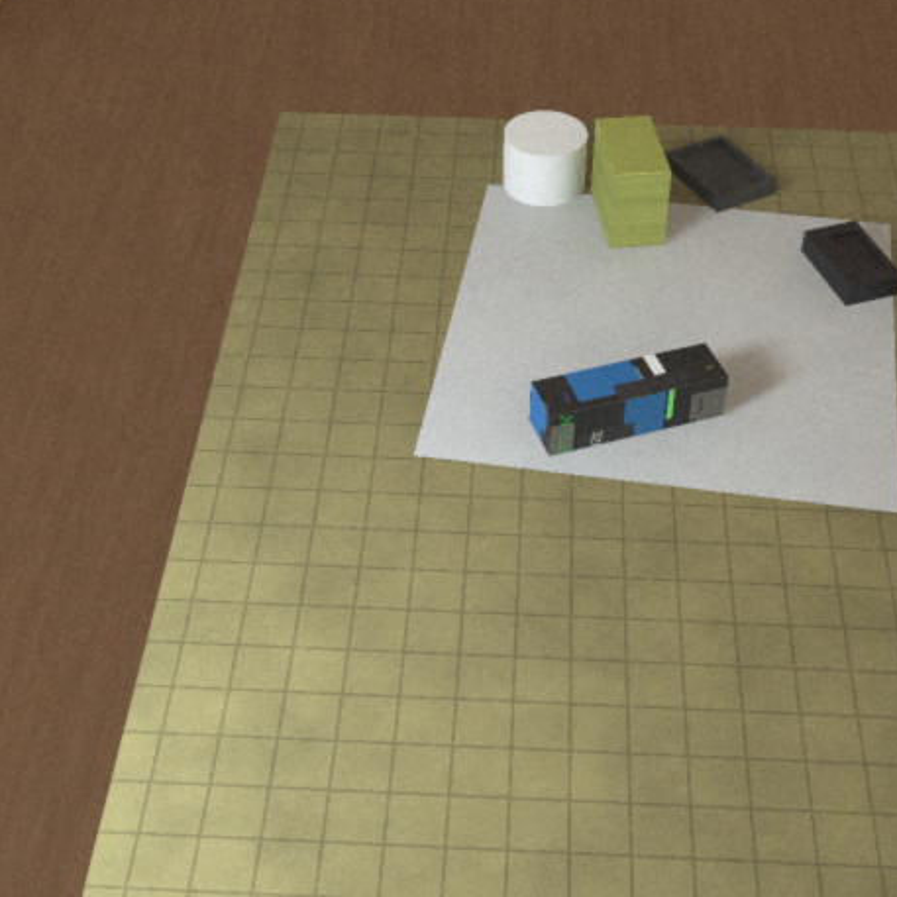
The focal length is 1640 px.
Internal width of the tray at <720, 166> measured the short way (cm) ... 5
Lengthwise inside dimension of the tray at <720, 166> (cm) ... 7
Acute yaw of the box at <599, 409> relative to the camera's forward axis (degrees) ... 72
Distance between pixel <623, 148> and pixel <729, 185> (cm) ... 12
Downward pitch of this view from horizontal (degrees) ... 44
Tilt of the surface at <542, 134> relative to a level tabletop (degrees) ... 0
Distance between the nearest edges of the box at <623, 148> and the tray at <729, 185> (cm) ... 3
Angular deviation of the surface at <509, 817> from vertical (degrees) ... 90
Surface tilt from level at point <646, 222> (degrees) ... 90
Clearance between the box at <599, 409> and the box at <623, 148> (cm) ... 16
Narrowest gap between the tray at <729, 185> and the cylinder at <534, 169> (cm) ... 7
